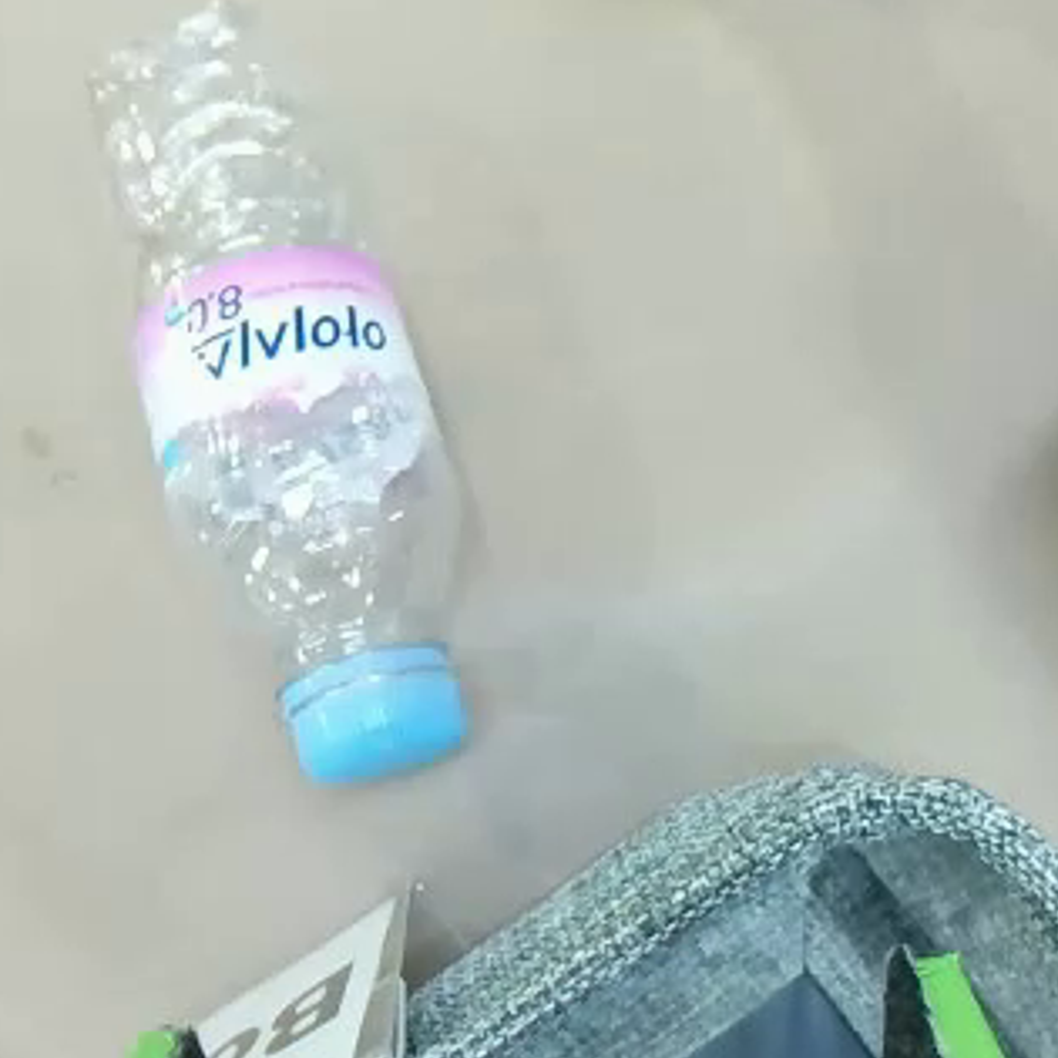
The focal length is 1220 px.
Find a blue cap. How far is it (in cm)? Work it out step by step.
Pixel: (377, 720)
Edges: (296, 741), (459, 687)
Size in the image = √((459 - 296)² + (741 - 687)²) = 172 px
True size ≈ 3.2 cm
Distance from the camera = focal length × true size / size in the image = 1220 × 3.2 / 172 = 22.7 cm
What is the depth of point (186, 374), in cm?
21.3
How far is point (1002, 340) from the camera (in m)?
0.242
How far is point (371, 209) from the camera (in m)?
0.268
